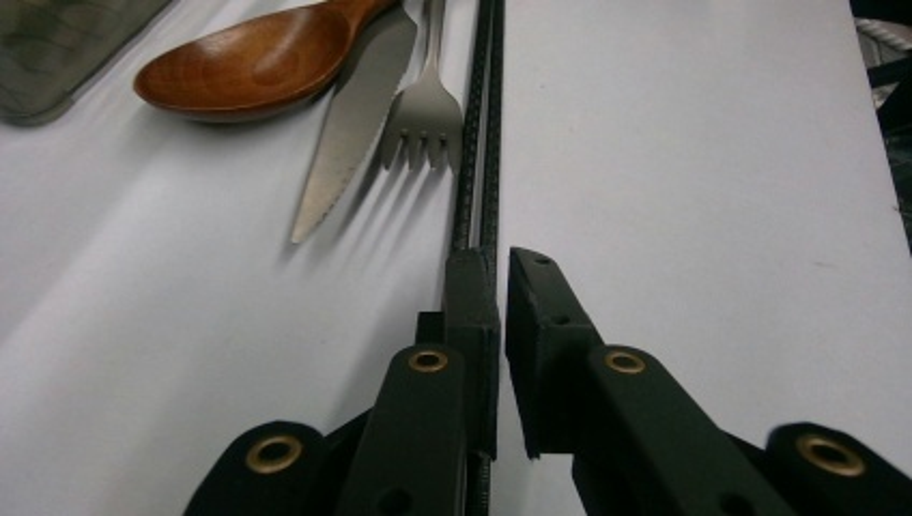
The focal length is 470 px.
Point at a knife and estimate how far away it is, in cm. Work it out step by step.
Location: (368, 80)
Edges: (328, 116), (374, 134)
Size in the image = √((374 - 328)² + (134 - 116)²) = 49 px
Physical size ≈ 1.5 cm
Distance from the camera = focal length × physical size / size in the image = 470 × 1.5 / 49 = 14.4 cm
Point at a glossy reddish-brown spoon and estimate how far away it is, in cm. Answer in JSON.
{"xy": [235, 76], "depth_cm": 13.6}
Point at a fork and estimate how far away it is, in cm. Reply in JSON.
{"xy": [426, 112], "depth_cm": 15.0}
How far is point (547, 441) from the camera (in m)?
0.075
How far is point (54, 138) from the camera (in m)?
0.132
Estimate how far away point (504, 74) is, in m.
0.169
